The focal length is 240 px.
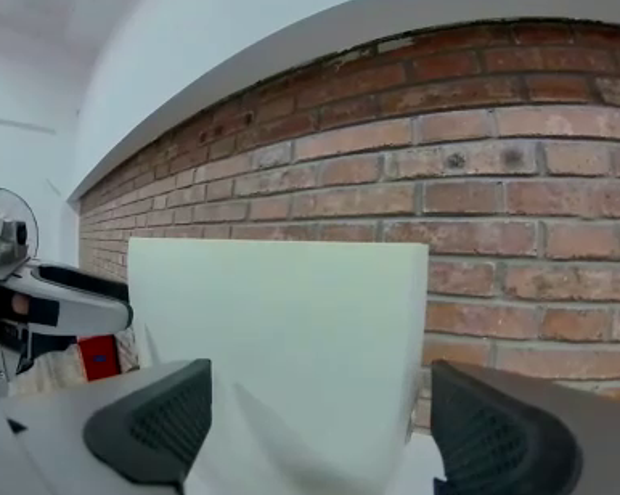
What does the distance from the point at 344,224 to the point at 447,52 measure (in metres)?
0.359

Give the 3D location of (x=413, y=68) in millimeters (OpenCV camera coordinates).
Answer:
(181, -315, 347)

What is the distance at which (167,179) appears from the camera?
77.7cm

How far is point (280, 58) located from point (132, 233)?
0.983 meters

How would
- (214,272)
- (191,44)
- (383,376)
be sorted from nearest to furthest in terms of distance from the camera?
(383,376)
(214,272)
(191,44)

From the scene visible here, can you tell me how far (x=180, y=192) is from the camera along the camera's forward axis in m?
0.720

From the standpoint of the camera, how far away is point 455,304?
0.323 metres

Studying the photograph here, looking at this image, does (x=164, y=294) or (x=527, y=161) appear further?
(x=527, y=161)

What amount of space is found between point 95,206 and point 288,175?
1834 mm

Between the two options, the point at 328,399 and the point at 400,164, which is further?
the point at 400,164

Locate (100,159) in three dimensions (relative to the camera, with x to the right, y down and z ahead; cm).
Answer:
(-98.7, -41.0, 89.7)

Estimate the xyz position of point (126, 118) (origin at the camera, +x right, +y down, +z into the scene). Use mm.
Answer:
(-682, -477, 709)

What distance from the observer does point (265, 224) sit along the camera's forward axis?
0.521m

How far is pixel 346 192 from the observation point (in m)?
0.419

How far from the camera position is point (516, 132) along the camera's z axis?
27.2cm

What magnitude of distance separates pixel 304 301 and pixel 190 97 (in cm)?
66.0

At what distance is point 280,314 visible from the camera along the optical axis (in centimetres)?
8.8

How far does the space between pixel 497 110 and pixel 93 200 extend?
7.582 ft

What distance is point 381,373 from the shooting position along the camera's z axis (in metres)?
0.073

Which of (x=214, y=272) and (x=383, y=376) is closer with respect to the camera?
(x=383, y=376)

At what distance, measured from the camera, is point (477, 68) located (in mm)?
291

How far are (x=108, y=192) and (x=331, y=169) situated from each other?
154.5 centimetres

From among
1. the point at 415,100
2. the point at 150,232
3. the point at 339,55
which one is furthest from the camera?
the point at 150,232
